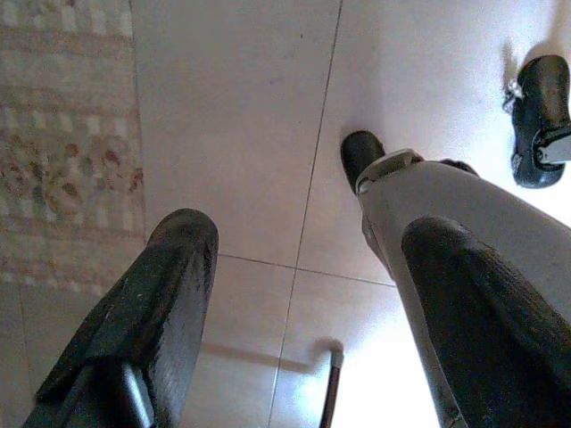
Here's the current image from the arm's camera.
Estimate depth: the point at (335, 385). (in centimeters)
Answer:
67.8 cm
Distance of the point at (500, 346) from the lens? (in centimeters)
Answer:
6.3 cm
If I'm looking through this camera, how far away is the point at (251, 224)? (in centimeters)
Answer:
64.4 cm
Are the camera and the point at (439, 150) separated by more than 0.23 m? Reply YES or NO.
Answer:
YES
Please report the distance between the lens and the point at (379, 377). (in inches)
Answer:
27.9 in
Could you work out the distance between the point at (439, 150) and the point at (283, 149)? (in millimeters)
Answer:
251 mm
